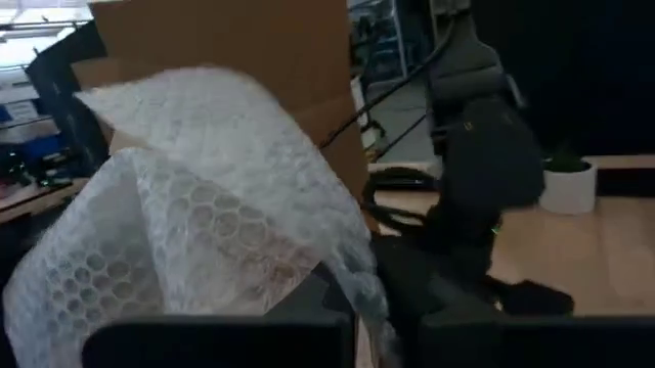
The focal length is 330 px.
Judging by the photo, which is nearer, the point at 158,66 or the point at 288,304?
the point at 288,304

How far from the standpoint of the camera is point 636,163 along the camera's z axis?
2.014 ft

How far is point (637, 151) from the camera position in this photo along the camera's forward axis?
669mm

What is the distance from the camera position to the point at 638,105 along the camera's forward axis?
0.642 metres

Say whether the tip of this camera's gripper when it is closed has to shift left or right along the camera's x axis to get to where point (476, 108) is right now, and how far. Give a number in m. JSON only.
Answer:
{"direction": "right", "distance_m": 0.093}

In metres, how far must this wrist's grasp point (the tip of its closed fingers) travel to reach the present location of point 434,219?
0.178

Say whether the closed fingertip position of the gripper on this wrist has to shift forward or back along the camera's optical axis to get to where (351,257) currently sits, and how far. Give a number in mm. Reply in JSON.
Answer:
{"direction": "back", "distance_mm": 27}

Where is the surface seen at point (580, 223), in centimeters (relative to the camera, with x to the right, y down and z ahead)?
(38.6, 5.5, 50.5)

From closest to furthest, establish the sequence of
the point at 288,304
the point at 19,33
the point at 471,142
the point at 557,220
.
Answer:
the point at 288,304, the point at 471,142, the point at 557,220, the point at 19,33

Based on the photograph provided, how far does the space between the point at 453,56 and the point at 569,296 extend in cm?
22.7

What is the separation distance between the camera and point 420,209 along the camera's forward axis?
25.99 inches

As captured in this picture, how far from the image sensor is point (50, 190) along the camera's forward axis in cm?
196.2

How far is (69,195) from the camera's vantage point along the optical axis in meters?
1.939

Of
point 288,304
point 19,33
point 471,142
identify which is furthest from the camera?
point 19,33

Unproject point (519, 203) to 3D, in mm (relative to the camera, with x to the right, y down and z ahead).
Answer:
(125, 11, 218)

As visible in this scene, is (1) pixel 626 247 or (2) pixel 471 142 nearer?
(2) pixel 471 142

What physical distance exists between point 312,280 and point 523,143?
205mm

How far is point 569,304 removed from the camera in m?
0.243

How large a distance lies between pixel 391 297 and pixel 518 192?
18.3 centimetres

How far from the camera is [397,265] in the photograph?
7.8 centimetres

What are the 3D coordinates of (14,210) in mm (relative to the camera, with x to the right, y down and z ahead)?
(-1695, 121, 1762)

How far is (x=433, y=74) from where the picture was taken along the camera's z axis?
0.315m

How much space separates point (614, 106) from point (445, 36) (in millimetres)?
554

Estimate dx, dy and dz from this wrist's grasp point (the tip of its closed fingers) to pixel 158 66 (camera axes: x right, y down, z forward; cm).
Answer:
(-15.7, -12.2, 17.1)

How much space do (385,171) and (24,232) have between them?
200.0 cm

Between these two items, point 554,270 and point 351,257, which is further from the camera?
point 554,270

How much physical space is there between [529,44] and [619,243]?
1.408 feet
